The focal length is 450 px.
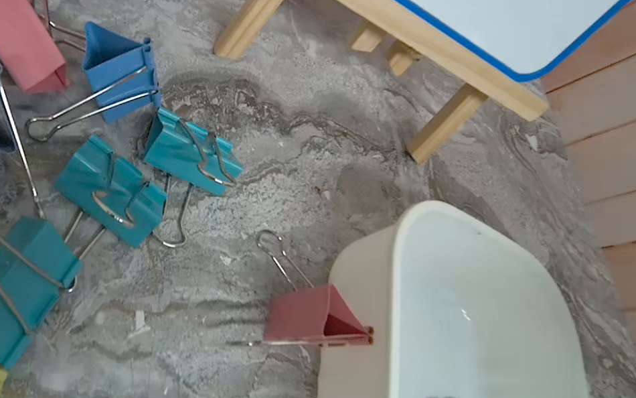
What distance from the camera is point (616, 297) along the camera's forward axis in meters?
0.55

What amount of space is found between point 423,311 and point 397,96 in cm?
16.1

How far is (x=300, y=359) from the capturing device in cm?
26.7

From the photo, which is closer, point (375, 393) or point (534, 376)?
point (375, 393)

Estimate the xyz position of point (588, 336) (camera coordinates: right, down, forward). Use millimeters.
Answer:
(232, 112, 490)

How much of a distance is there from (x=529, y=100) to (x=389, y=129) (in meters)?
0.09

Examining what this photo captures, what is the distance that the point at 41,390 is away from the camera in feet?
0.57

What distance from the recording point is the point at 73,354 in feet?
0.61

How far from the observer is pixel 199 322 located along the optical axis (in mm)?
230

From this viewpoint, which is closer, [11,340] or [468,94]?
[11,340]

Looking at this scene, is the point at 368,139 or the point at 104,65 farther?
the point at 368,139

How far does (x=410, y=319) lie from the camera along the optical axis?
0.33 metres

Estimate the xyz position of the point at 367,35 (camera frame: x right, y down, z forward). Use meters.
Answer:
(0.028, -0.097, 0.291)

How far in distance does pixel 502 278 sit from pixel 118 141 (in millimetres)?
261

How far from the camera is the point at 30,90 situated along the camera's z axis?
0.586 feet

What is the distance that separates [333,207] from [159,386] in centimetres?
15.7

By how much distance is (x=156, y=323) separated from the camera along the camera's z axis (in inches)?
8.43

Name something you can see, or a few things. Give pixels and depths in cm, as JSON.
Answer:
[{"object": "binder clips", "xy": [108, 189], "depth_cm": 19.1}]
